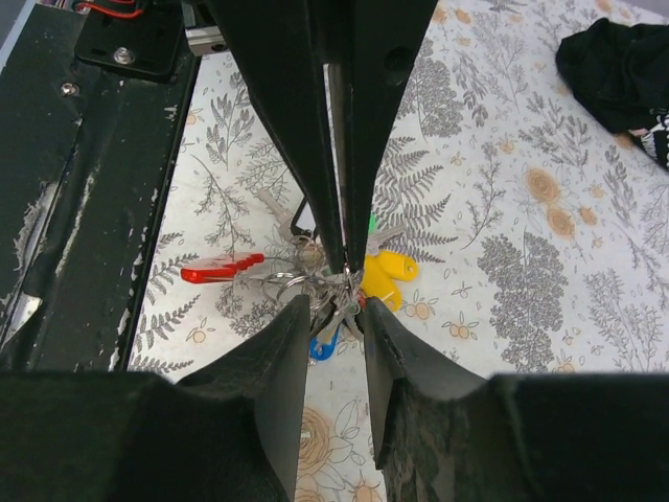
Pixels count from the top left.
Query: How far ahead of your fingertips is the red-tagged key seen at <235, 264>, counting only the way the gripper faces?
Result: roughly 8.8 centimetres
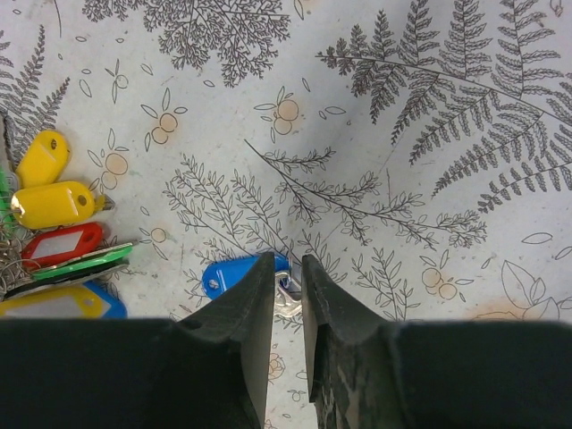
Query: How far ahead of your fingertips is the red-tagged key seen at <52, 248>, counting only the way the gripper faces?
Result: roughly 2.3 centimetres
